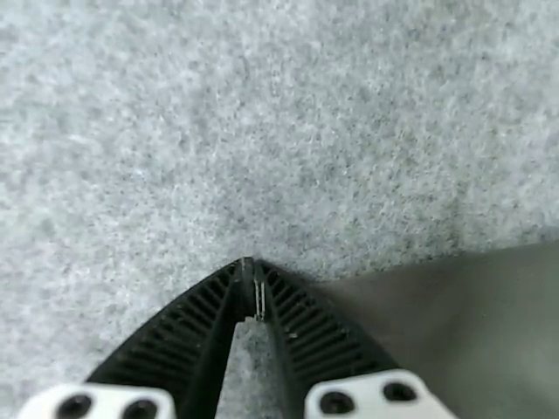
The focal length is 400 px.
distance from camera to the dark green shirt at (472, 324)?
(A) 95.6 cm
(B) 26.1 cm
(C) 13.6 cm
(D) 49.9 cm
C
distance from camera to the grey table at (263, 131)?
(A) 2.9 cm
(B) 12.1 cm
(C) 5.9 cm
B
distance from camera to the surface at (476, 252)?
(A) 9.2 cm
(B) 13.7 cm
B
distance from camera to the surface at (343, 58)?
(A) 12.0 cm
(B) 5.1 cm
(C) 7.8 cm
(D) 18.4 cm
A
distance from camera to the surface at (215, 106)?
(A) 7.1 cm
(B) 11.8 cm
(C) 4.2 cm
B
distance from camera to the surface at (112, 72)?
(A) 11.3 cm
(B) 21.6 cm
A
